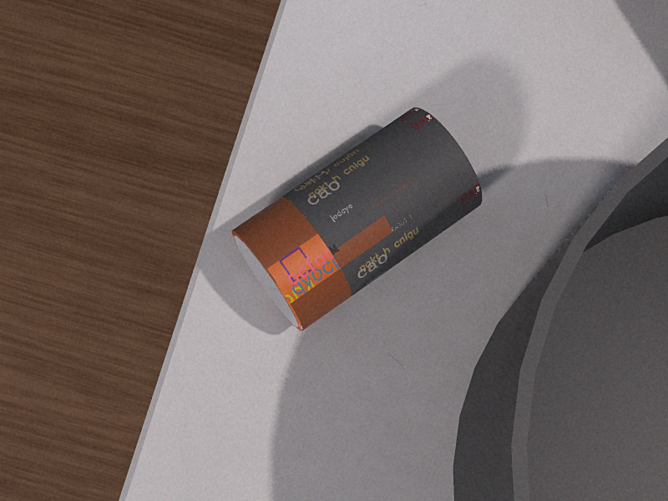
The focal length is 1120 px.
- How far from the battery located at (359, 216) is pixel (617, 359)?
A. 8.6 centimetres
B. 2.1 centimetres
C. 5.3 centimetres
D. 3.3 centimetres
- A
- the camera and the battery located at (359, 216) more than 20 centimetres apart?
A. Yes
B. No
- A
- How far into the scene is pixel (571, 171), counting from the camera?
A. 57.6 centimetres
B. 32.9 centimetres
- B
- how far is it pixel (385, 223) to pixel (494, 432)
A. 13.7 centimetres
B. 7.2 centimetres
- B
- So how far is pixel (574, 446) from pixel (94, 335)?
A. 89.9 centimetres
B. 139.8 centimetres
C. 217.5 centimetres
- A
